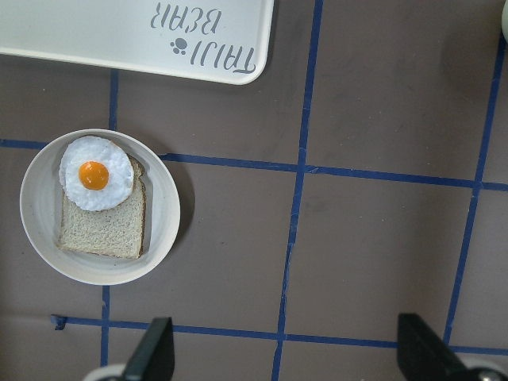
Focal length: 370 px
**Question:** Is the direct distance between the bread and the gripper's fingertips over 81 cm? Reply YES or NO.
**Answer:** NO

**Question:** Assuming the fingertips can cover 80 cm in a straight line, is the fried egg too far for them to reach? Reply YES or NO.
**Answer:** NO

**Question:** From the camera's view, is my hand to the right of the plate near x=41, y=188? Reply YES or NO.
**Answer:** YES

